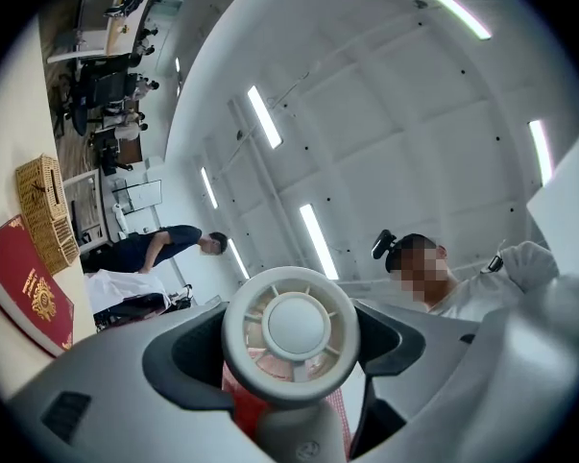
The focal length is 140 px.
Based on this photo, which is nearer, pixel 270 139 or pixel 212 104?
pixel 270 139

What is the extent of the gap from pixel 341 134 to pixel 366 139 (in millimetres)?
442

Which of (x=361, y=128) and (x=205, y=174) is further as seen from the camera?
(x=205, y=174)

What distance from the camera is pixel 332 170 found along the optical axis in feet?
8.24

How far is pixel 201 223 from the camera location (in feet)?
14.64

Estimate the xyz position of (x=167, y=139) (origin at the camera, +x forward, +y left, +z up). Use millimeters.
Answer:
(3031, 3525, 2675)

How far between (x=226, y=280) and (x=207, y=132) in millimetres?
4866

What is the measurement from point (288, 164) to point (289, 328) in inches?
126.70

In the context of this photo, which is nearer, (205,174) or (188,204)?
(205,174)

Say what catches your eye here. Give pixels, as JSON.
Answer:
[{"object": "cloth", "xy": [242, 406]}]

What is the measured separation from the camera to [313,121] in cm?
235.0

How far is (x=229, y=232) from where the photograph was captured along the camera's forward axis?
443.2cm

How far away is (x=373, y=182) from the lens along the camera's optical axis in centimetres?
220.0

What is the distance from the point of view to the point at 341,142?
2.25m

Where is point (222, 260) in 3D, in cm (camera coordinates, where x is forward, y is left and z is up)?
(469.4, 231.9, -101.6)

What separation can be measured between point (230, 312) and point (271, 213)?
3.20 meters

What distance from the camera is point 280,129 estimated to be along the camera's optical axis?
2.71 meters

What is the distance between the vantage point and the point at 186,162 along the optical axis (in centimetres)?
440.2
